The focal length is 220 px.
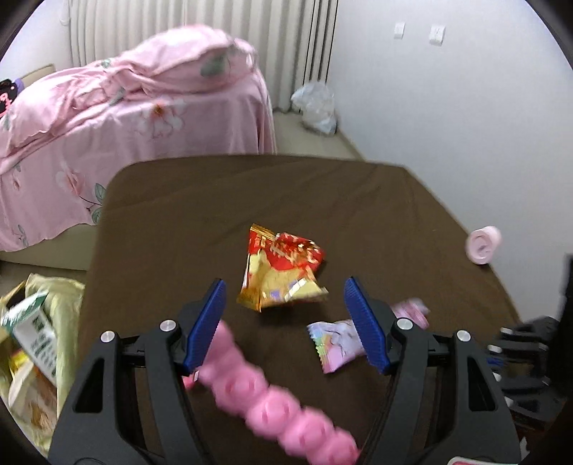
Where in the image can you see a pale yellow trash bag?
(66,297)

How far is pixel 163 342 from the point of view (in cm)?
6.1

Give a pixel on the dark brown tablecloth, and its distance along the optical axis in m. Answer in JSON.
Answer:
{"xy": [251, 193], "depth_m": 0.256}

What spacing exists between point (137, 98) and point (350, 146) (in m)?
1.464

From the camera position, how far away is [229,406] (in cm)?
9.0

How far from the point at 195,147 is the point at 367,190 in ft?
1.025

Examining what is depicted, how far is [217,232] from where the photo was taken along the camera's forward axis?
0.673 feet

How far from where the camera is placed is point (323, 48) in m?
1.522

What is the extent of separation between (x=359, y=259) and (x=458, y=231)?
0.793 ft

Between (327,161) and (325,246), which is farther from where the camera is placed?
(327,161)

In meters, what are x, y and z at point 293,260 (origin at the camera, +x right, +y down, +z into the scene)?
(0.008, 0.025, 0.170)

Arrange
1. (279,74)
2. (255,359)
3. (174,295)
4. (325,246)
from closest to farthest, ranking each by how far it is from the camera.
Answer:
(255,359) → (174,295) → (325,246) → (279,74)

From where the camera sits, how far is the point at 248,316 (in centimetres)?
15.3

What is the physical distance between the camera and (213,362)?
0.101m

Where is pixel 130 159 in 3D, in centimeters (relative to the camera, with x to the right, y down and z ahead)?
(-30.8, -13.8, 34.8)

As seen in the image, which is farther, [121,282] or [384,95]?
[384,95]

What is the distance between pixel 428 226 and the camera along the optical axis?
0.284 m

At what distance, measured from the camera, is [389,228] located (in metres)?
0.259

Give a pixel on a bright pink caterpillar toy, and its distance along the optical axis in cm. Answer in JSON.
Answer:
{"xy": [272, 408], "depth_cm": 9.1}

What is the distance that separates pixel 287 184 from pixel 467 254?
30.1 centimetres
